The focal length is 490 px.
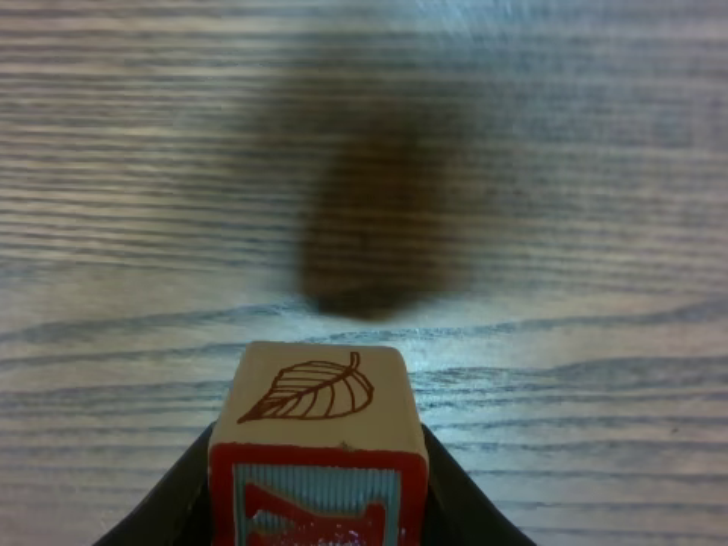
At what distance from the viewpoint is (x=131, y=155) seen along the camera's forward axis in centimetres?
11.4

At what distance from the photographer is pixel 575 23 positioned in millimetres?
100

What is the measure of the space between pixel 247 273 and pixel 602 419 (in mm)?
96

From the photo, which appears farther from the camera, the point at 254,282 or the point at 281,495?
the point at 254,282

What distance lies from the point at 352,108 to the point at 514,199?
0.041m

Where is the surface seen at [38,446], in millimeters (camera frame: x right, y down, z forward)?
(-105, 56, 147)

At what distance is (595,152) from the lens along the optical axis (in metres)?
0.108

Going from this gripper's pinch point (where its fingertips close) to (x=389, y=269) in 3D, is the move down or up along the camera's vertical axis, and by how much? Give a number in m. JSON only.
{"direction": "up", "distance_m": 0.035}

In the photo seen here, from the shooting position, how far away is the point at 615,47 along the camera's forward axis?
0.330 feet

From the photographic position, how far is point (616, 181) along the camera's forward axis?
0.109 m

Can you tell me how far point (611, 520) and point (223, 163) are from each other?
13.9 centimetres

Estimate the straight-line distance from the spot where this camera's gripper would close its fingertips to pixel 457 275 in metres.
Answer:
0.052

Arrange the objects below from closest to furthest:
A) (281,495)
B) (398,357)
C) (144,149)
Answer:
(281,495)
(398,357)
(144,149)

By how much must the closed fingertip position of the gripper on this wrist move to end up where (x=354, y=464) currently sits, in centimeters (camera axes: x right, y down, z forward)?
(0.9, -0.9, -2.8)

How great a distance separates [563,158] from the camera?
0.356ft

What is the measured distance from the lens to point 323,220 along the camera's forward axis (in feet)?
0.382

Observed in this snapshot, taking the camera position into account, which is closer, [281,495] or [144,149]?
[281,495]

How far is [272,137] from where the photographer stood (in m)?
0.110

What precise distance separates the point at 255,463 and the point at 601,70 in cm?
9.8

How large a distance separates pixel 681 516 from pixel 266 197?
13.6cm

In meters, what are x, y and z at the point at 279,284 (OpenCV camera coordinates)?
(-0.021, 0.003, 0.123)

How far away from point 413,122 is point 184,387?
94 millimetres

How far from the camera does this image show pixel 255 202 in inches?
4.56

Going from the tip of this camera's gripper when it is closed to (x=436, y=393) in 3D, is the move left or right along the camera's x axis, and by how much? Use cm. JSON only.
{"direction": "right", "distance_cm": 2.8}

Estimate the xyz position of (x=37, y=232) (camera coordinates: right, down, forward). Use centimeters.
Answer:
(-8.7, -1.1, 12.2)

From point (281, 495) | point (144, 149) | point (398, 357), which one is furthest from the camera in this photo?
point (144, 149)
